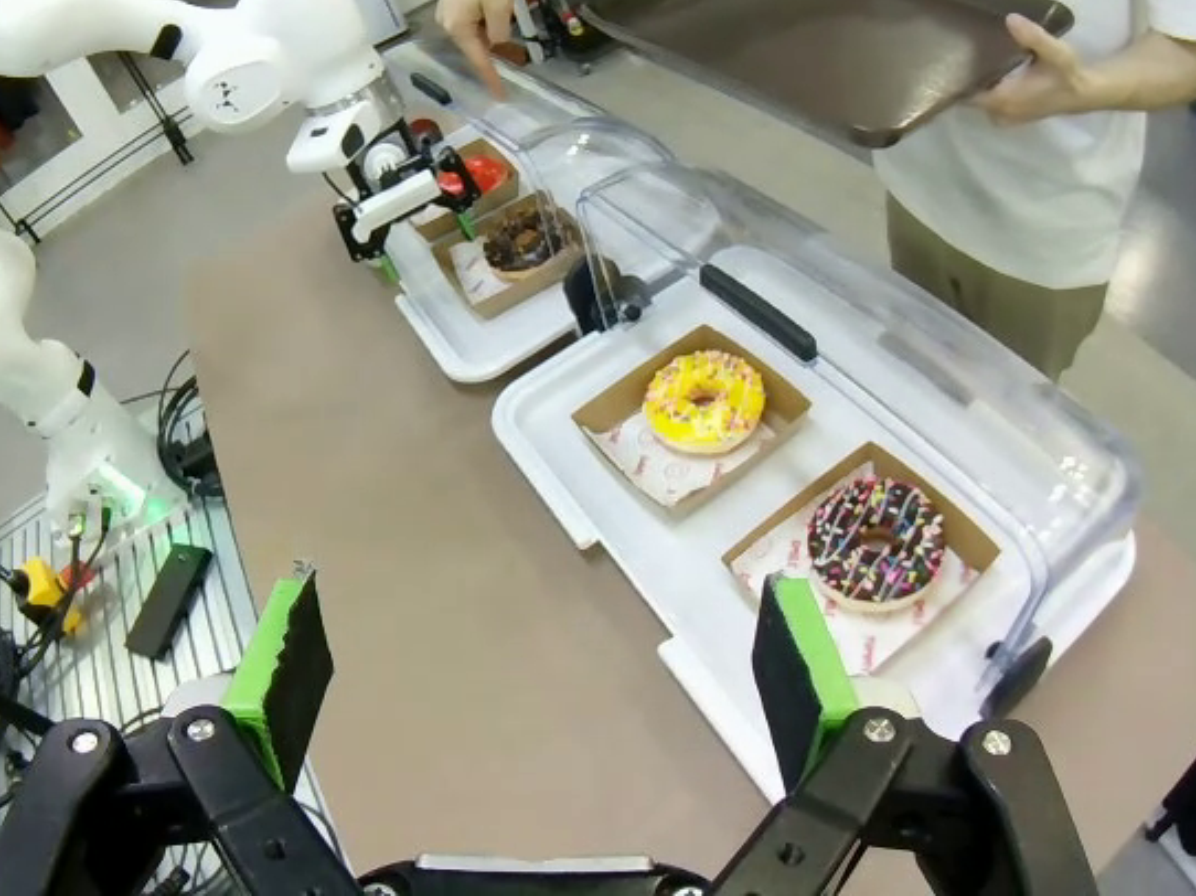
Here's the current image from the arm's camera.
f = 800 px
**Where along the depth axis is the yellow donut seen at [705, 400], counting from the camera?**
60.9 centimetres

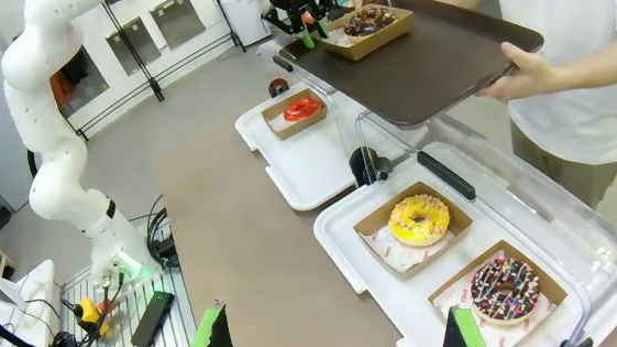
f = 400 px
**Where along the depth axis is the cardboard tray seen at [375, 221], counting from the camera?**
64.5 centimetres

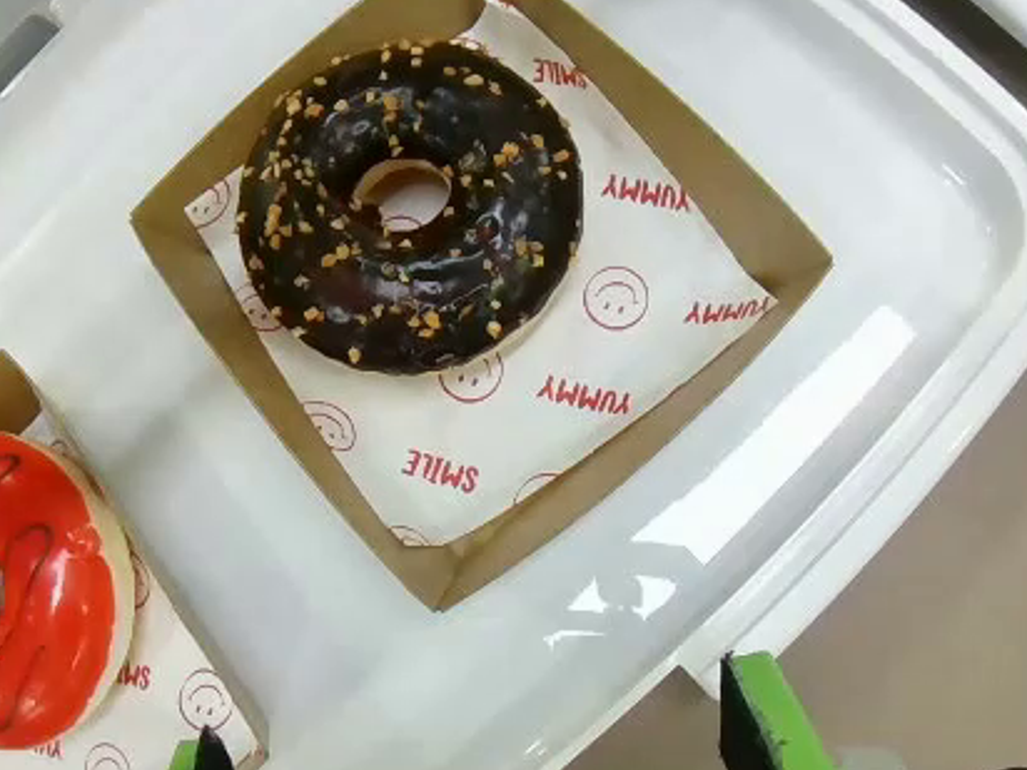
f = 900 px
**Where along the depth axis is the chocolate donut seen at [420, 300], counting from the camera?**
22.0 centimetres

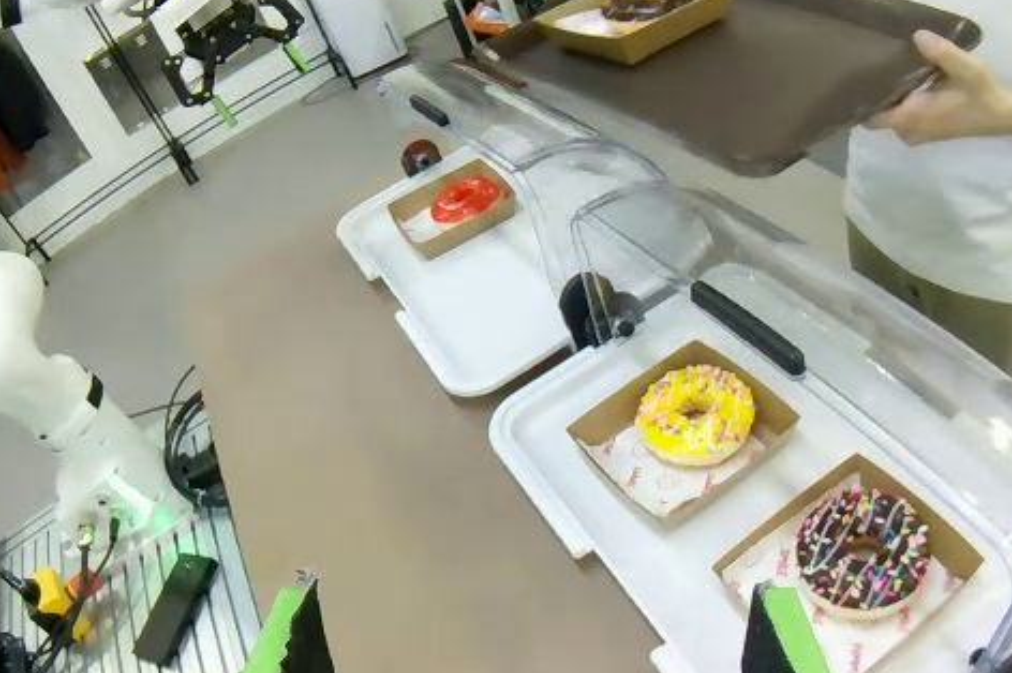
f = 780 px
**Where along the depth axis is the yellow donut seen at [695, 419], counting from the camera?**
60.1 centimetres

